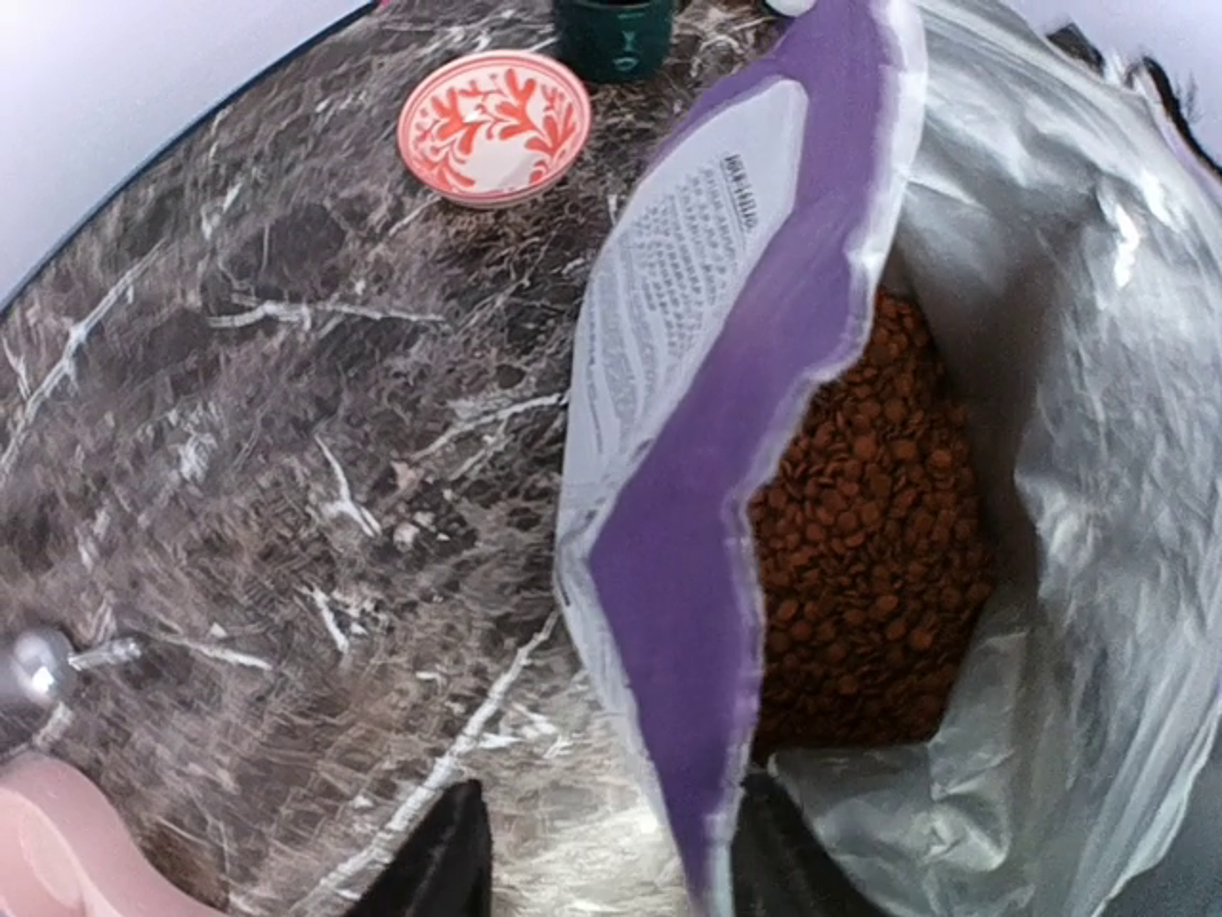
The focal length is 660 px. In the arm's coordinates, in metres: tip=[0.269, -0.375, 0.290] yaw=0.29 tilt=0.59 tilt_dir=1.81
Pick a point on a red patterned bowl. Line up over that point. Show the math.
Red patterned bowl: pixel (493, 125)
Spot straight below the gripper: (592, 641)
Error right in the picture ≈ -0.061 m
Error up in the picture ≈ 0.325 m
Picture right, in the arm's axes = (cos(yaw), sin(yaw)) = (cos(0.29), sin(0.29)) = (0.958, 0.286)
Picture up, in the arm's axes = (-sin(yaw), cos(yaw)) = (-0.286, 0.958)
Move = error right × picture right + error up × picture up = -0.061 × (0.958, 0.286) + 0.325 × (-0.286, 0.958) = (-0.151, 0.294) m
New position = tip + move = (0.269, -0.375) + (-0.151, 0.294) = (0.118, -0.081) m
Distance to move = √((-0.151)² + 0.294²) = 0.331 m
Lined up to begin with (within 0.02 m)? 0.331 ≥ 0.02, so no
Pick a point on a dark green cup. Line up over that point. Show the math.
Dark green cup: pixel (613, 39)
Spot straight below the gripper: (592, 641)
Error right in the picture ≈ 0.018 m
Error up in the picture ≈ 0.368 m
Picture right, in the arm's axes = (cos(yaw), sin(yaw)) = (cos(0.29), sin(0.29)) = (0.958, 0.286)
Picture up, in the arm's axes = (-sin(yaw), cos(yaw)) = (-0.286, 0.958)
Move = error right × picture right + error up × picture up = 0.018 × (0.958, 0.286) + 0.368 × (-0.286, 0.958) = (-0.088, 0.358) m
New position = tip + move = (0.269, -0.375) + (-0.088, 0.358) = (0.181, -0.017) m
Distance to move = √((-0.088)² + 0.358²) = 0.369 m
Lined up to begin with (within 0.02 m)? 0.369 ≥ 0.02, so no
